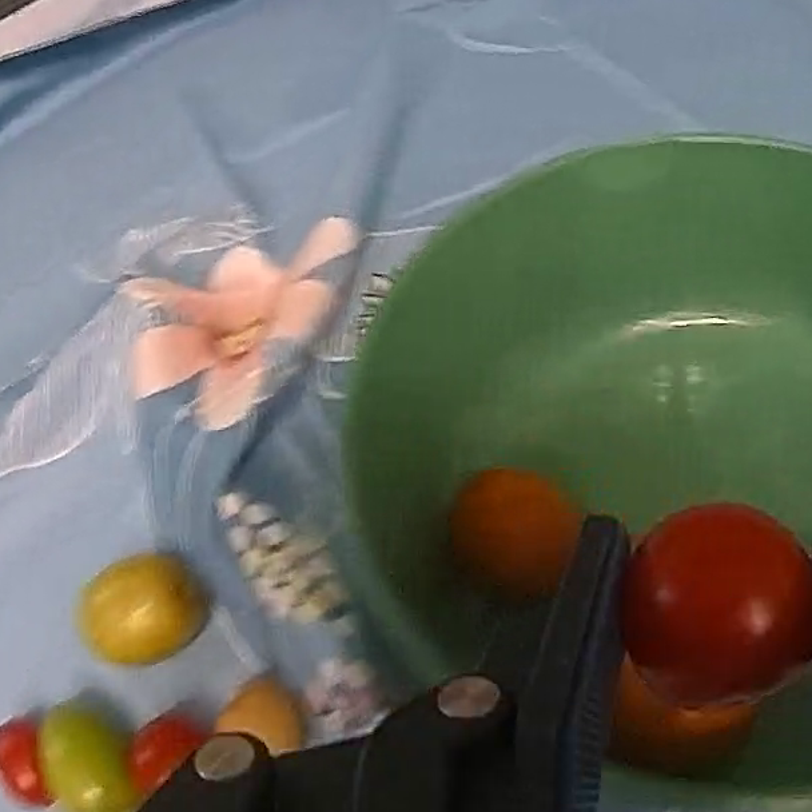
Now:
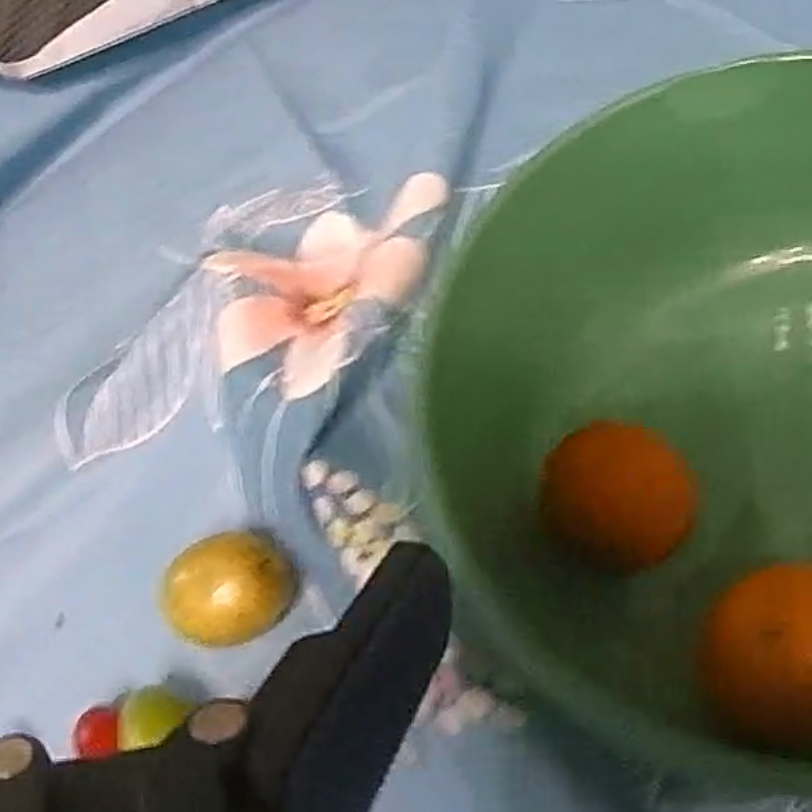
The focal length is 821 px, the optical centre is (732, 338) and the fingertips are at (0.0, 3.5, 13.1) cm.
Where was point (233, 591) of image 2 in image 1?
[152, 612]
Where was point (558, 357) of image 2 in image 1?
[466, 405]
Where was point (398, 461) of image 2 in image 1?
[310, 497]
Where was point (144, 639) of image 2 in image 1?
[57, 655]
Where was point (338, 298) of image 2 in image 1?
[250, 333]
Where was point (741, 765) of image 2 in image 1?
[628, 781]
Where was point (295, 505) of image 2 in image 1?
[210, 533]
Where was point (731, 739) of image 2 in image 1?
[618, 757]
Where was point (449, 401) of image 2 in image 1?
[368, 445]
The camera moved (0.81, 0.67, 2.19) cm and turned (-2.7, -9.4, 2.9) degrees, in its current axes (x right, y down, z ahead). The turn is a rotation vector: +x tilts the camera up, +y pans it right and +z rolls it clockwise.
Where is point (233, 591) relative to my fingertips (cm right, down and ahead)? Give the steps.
Same point in image 1: (152, 612)
Lens distortion: too large to triangulate
Depth by eye ≈ 19.6 cm
Right of the camera ≈ -14.3 cm
Down from the camera ≈ 7.3 cm
From the fingertips = (right, down, depth) - fingertips = (-14.3, 7.3, 19.6) - (0.0, 3.5, 13.1) = (-14.3, 3.8, 6.5) cm
Between the fingers? no
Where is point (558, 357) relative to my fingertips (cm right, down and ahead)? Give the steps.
Same point in image 1: (466, 405)
Lens distortion: too large to triangulate
Depth by eye ≈ 23.2 cm
Right of the camera = (x - centre x) × depth / focal length = (558 - 732) × 23.2 / 821 = -4.9 cm
Down from the camera = (y - centre y) × depth / focal length = (357 - 338) × 23.2 / 821 = 0.5 cm
From the fingertips = (right, down, depth) - fingertips = (-4.9, 0.5, 23.2) - (0.0, 3.5, 13.1) = (-4.9, -3.0, 10.1) cm
Between the fingers? no
